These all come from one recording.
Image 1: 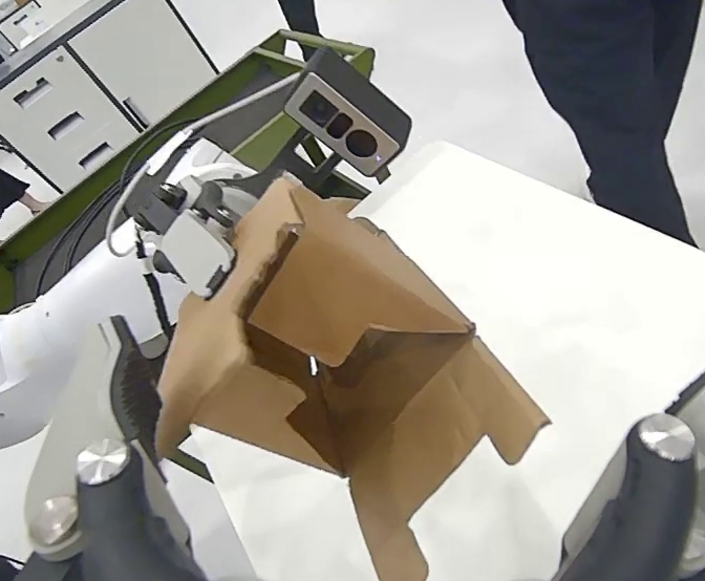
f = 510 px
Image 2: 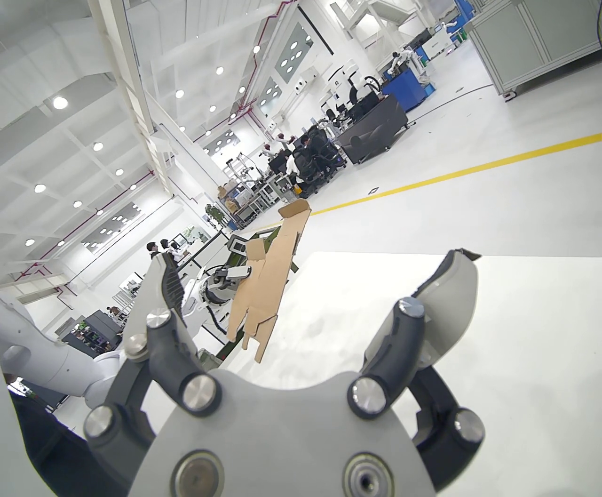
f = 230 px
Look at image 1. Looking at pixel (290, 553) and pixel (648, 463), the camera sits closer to pixel (648, 463).
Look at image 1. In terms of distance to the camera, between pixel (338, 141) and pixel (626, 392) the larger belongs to pixel (626, 392).
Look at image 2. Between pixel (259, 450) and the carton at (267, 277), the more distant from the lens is the carton at (267, 277).
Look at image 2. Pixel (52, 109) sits 319 centimeters from the camera.
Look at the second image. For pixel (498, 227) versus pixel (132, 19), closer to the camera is pixel (498, 227).
